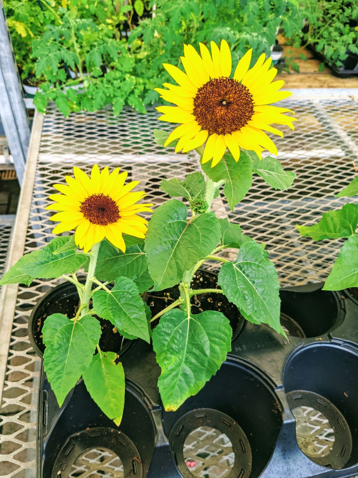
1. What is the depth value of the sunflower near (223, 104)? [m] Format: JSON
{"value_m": 0.465}
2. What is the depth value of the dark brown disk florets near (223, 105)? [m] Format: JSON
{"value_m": 0.464}
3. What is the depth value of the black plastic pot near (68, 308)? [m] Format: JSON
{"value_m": 0.628}
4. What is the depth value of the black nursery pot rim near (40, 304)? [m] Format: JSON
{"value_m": 0.613}
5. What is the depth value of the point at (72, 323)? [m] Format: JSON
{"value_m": 0.526}
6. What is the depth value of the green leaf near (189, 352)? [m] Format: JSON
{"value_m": 0.523}
